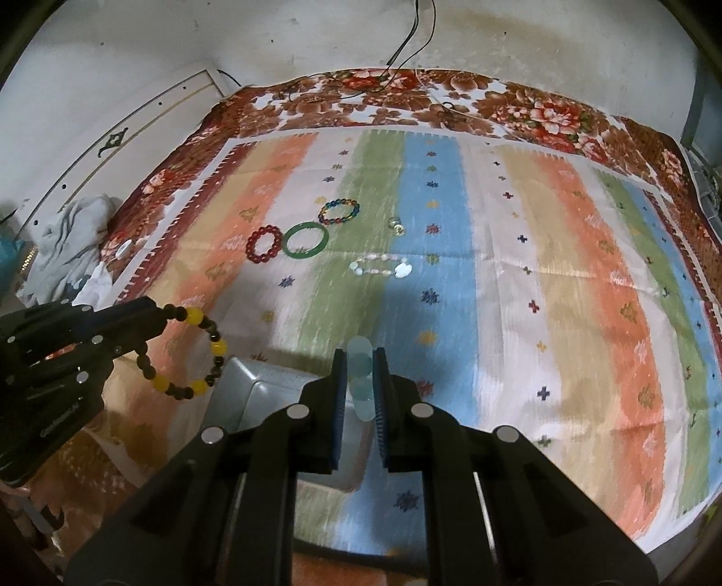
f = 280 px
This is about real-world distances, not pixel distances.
- Euclidean distance point (349, 521) to point (367, 528): 18mm
- Euclidean point (501, 452)–point (361, 276): 313mm
- deeper of point (448, 91) and point (341, 384): point (448, 91)
- Euclidean distance point (341, 384) to point (448, 91): 952mm
